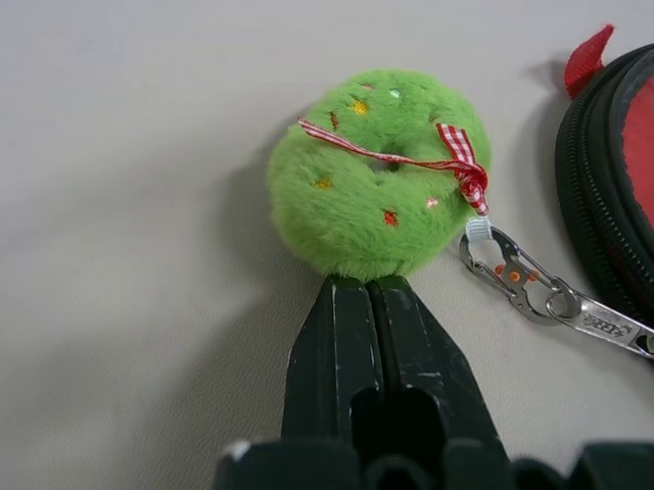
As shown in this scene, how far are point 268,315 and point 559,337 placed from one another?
8.2 cm

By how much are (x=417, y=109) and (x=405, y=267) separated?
0.043 m

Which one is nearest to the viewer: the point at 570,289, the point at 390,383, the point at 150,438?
the point at 390,383

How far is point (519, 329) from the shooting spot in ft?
0.371

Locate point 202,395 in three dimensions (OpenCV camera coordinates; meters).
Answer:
(-0.028, 0.034, 0.091)

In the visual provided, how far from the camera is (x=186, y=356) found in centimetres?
9.4

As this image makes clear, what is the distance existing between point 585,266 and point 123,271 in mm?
131

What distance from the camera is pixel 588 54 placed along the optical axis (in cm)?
16.3

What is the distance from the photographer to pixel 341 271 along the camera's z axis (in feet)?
0.297

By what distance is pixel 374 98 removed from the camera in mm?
106

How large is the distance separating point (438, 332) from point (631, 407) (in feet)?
0.252

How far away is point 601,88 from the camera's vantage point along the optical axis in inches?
5.72

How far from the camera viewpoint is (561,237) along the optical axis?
128mm

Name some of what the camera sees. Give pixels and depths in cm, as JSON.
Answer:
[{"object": "metal clip", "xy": [521, 291], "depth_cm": 11.3}]

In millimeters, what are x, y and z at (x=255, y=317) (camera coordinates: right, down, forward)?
(-17, 18, 100)

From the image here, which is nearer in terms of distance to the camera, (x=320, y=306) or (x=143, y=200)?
(x=320, y=306)

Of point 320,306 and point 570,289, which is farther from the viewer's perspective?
point 570,289

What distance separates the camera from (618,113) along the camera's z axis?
0.431 feet
